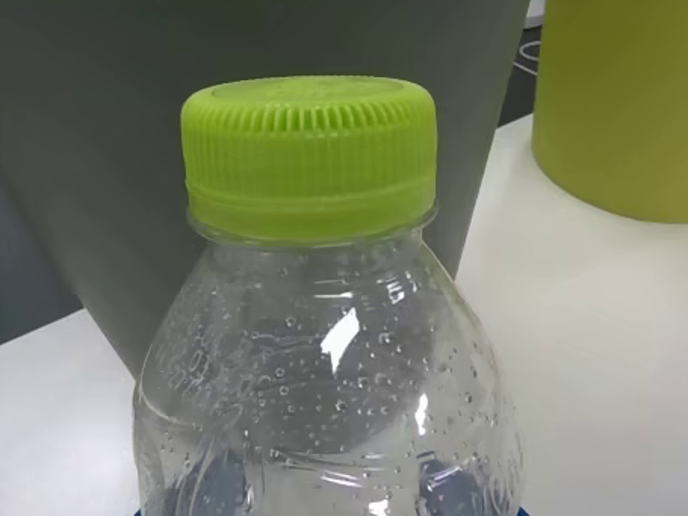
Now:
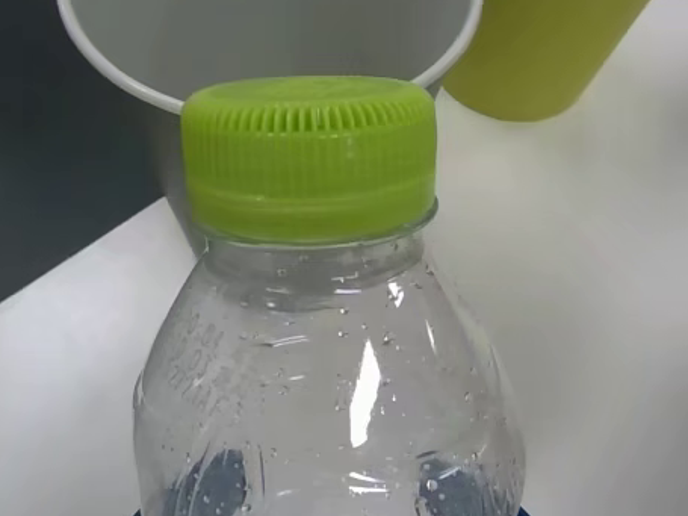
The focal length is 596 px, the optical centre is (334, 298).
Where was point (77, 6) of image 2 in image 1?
out of view
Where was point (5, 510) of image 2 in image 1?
out of view
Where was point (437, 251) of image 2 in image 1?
[530, 398]
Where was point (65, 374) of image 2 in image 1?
out of view
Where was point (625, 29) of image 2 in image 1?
out of view
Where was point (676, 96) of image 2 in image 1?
out of view
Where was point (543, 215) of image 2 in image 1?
out of view
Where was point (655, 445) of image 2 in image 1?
out of view
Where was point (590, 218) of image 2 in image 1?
out of view
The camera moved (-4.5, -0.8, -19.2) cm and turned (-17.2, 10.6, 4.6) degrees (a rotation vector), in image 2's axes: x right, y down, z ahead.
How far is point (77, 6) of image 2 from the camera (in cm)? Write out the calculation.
Same point in image 1: out of view, so can't triangulate
Estimated depth ≈ 28.6 cm
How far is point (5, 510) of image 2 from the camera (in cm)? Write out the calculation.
Same point in image 1: out of view, so can't triangulate
Estimated depth ≈ 38.6 cm
